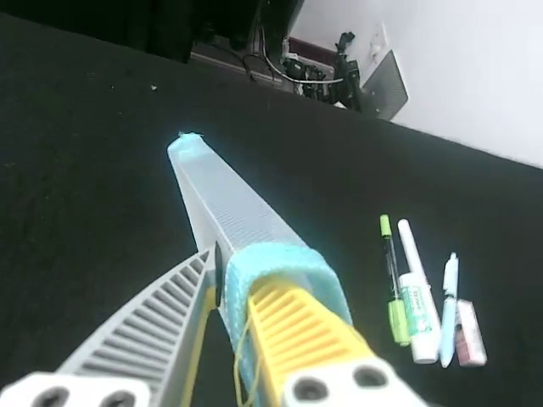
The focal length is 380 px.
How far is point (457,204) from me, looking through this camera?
~515 millimetres
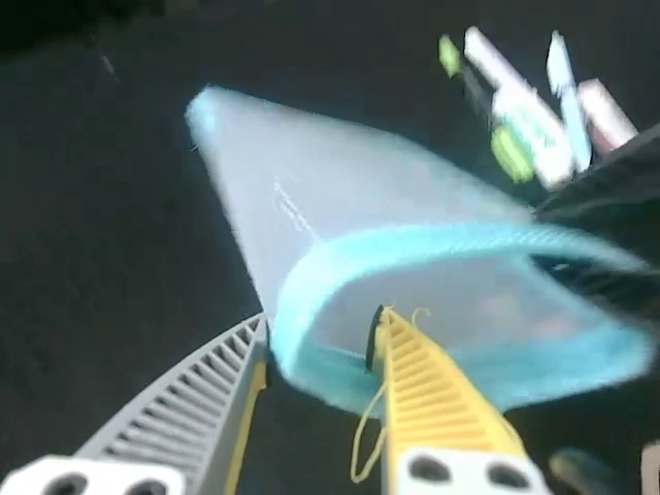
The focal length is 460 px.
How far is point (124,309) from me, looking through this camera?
~390 millimetres
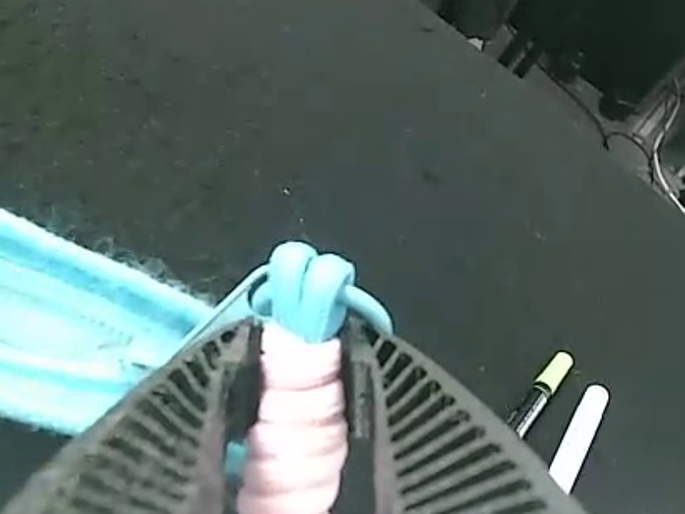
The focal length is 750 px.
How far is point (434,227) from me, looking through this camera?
~382 millimetres
